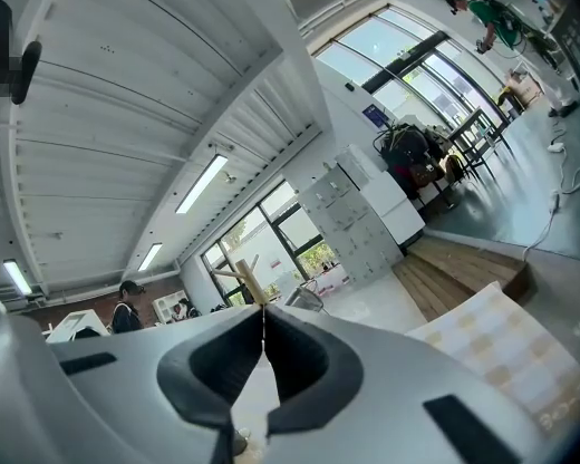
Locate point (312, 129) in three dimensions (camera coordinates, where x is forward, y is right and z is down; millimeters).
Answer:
(3054, 508, -2024)

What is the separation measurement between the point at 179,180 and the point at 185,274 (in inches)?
148.65

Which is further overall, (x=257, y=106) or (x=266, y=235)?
(x=266, y=235)

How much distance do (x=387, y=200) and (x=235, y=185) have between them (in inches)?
111.54

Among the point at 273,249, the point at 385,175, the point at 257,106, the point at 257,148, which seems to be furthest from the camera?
the point at 273,249

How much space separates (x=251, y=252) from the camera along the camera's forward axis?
4166 mm

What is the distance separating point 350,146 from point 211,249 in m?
4.31

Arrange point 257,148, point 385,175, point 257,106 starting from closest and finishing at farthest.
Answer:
1. point 257,106
2. point 385,175
3. point 257,148

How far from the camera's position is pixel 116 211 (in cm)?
169.1

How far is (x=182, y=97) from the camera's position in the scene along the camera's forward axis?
119.5 cm

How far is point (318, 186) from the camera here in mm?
2769

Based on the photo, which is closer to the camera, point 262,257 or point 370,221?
point 370,221

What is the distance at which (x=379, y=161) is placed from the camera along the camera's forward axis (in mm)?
2759

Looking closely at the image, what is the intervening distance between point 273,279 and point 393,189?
10.187 feet

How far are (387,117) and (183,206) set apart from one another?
3918 mm

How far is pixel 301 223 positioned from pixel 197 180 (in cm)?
237.2

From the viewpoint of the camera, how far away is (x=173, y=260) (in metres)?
4.46

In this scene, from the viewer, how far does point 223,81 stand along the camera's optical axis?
4.363ft

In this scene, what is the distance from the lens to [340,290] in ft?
9.78

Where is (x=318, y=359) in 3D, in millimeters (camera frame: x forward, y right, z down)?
(77, 17, 66)

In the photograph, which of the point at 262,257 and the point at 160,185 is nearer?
the point at 160,185

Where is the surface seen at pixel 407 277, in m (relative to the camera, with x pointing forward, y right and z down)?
(1.802, 1.391, 0.531)

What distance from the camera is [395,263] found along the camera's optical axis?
2414 millimetres
